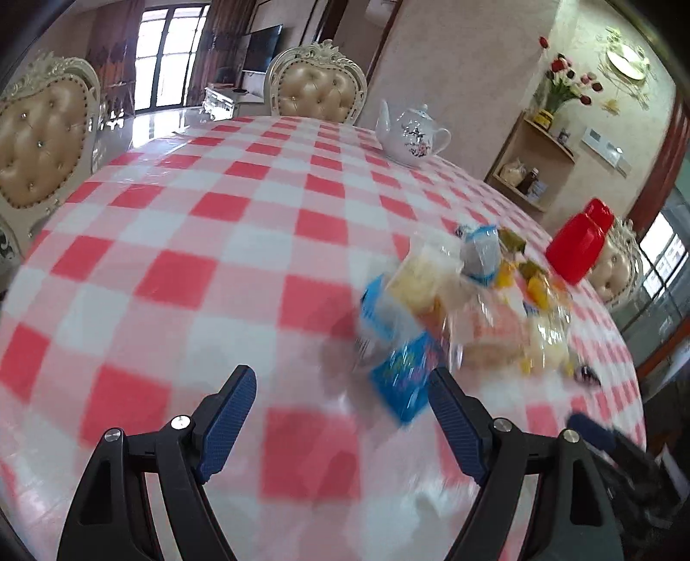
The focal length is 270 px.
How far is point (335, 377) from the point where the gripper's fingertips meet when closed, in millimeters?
36

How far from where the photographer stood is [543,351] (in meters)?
0.208

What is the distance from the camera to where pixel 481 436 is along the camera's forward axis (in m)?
0.067

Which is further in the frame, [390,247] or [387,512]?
[390,247]

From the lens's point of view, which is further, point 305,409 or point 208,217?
point 208,217

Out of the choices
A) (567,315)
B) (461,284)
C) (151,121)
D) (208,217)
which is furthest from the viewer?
(151,121)

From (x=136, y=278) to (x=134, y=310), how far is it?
0.032 m

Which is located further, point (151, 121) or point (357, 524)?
point (151, 121)

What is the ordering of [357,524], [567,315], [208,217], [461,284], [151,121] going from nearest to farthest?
[357,524]
[461,284]
[208,217]
[567,315]
[151,121]

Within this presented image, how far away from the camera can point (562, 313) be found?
26.9cm

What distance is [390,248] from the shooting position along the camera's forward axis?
0.929 feet

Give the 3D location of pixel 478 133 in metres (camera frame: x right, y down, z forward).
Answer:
(0.660, -0.788, 0.977)

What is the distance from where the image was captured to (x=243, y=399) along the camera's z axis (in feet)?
0.329

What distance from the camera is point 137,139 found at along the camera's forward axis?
2.063 meters

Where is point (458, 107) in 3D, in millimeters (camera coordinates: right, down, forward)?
(590, -950, 986)

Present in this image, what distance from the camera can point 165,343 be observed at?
138 millimetres

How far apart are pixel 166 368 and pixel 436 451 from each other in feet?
0.574

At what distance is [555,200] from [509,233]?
119.3 cm

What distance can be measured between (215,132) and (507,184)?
122.3 centimetres

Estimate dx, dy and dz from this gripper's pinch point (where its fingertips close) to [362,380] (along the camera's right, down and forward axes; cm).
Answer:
(1.5, 1.9, 3.7)

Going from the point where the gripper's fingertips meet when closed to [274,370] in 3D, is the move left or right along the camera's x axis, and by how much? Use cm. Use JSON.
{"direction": "left", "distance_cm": 3.9}

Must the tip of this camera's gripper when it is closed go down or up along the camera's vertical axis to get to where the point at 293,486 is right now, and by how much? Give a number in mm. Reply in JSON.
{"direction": "down", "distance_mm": 63}

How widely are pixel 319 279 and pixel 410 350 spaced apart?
0.102 m

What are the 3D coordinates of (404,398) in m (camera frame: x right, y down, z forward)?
(0.035, 0.056, 0.137)

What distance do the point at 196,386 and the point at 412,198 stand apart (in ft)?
1.377

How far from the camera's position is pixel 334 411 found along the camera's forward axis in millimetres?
147

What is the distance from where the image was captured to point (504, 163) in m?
0.983
